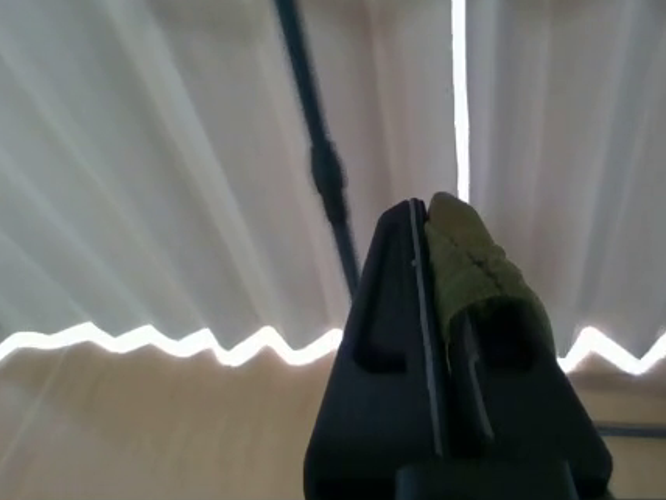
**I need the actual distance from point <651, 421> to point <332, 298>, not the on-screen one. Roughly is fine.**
73 centimeters

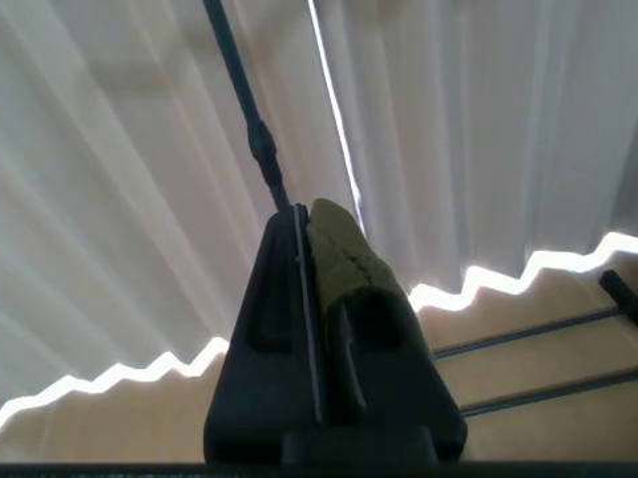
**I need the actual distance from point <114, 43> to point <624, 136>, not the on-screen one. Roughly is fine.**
104 centimeters

